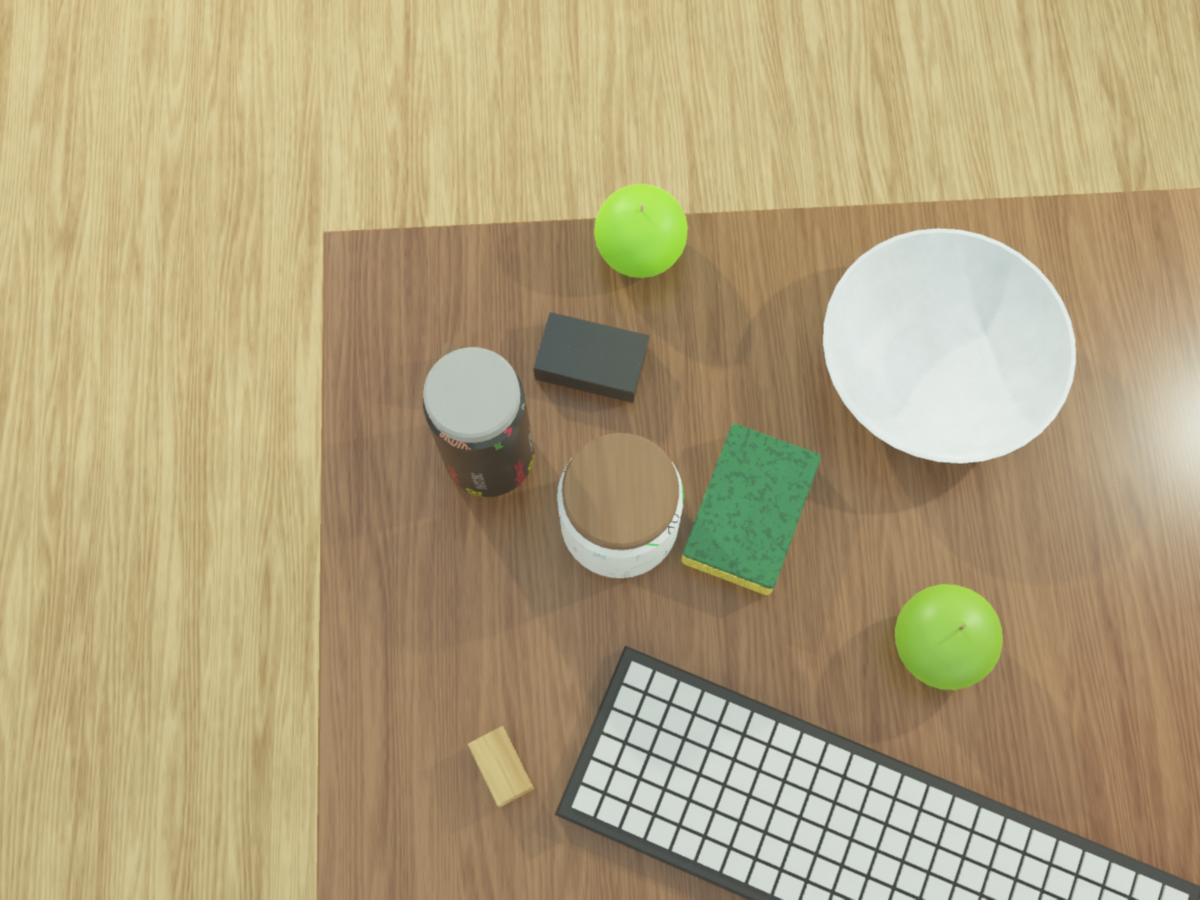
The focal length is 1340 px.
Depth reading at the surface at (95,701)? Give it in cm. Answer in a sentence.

From the lens, the surface at (95,701) is about 169.6 cm away.

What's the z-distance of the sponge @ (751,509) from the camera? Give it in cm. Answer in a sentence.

Measured from the camera, the sponge @ (751,509) is 99.4 cm away.

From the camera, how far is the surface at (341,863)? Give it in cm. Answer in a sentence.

The z-distance from the camera to the surface at (341,863) is 95.0 cm.

